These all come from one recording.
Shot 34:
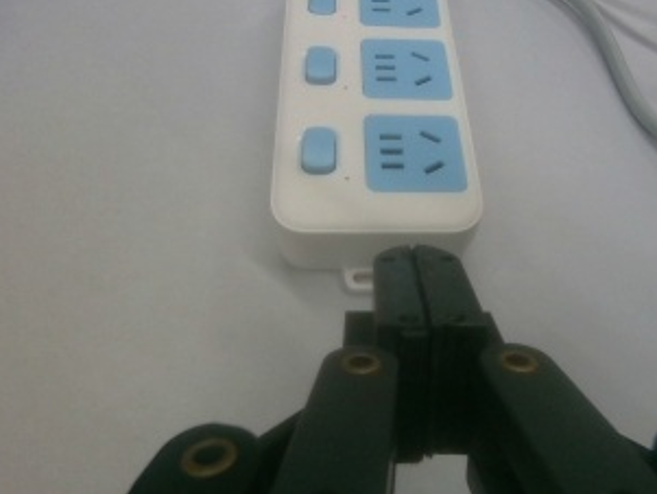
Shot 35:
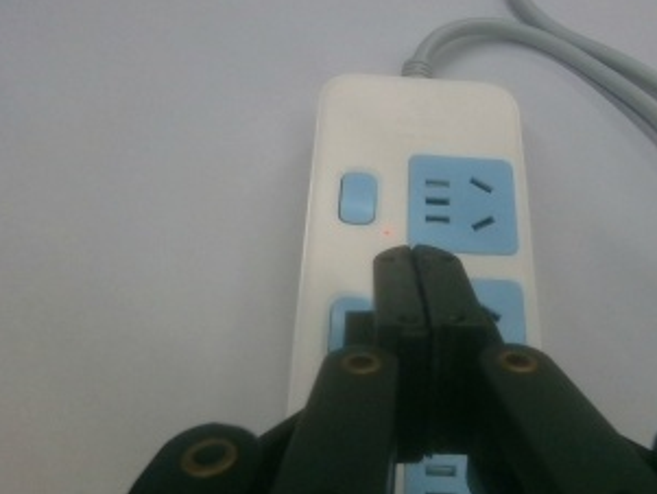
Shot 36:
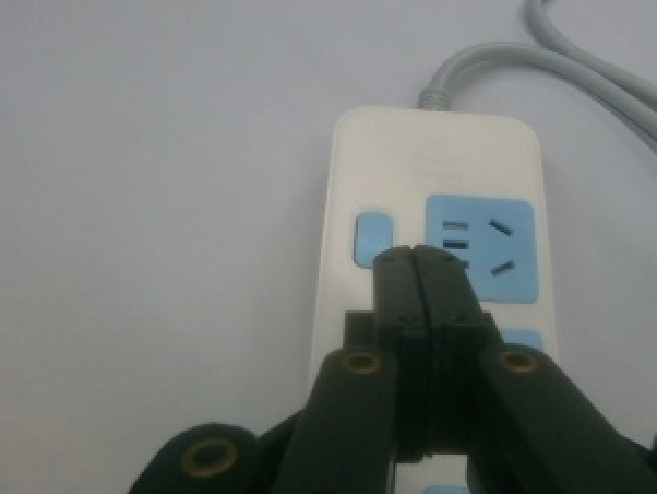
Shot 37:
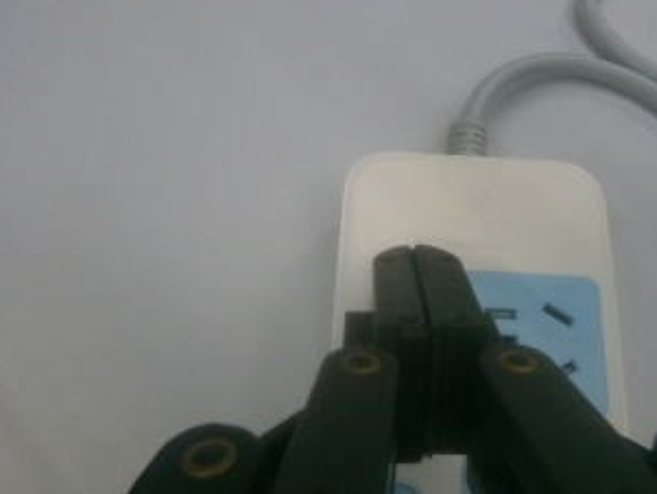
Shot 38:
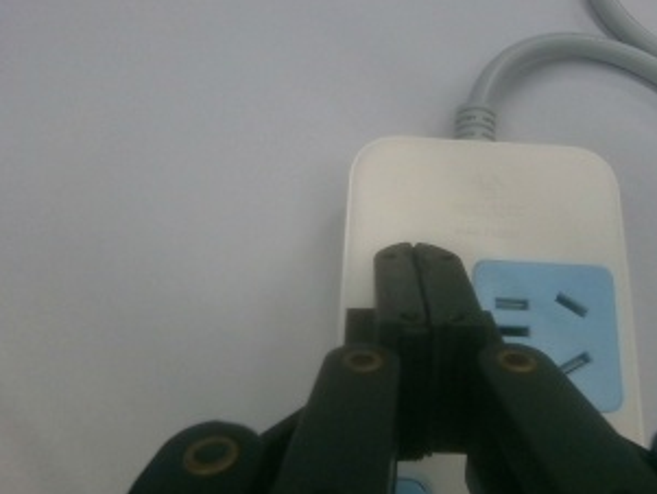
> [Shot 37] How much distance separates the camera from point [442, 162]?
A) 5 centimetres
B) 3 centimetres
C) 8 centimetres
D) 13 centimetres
D
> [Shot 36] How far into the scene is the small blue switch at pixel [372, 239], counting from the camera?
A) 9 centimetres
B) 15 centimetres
B
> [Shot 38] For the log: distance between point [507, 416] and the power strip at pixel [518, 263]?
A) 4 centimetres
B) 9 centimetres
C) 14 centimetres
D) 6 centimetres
D
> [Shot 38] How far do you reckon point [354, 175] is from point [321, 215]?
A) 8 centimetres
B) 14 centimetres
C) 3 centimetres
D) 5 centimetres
C
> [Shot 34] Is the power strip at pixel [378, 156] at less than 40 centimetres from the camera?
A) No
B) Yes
B
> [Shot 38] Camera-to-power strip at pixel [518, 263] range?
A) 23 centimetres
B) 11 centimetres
B
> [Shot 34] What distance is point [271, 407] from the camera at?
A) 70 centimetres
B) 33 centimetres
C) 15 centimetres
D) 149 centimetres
C
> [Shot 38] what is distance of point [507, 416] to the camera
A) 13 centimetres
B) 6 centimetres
B
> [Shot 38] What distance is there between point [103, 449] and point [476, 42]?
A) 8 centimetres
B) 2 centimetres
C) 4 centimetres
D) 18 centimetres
D
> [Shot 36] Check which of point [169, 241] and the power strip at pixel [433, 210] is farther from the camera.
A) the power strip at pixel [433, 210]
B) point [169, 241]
B
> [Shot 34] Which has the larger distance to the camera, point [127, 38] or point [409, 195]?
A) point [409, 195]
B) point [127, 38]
B
